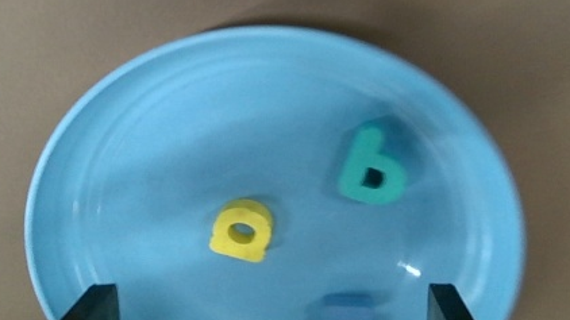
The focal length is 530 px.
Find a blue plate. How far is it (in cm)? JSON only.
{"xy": [100, 158], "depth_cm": 21.1}
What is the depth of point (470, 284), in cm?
22.0
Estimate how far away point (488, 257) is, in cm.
21.2
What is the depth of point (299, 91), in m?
0.20
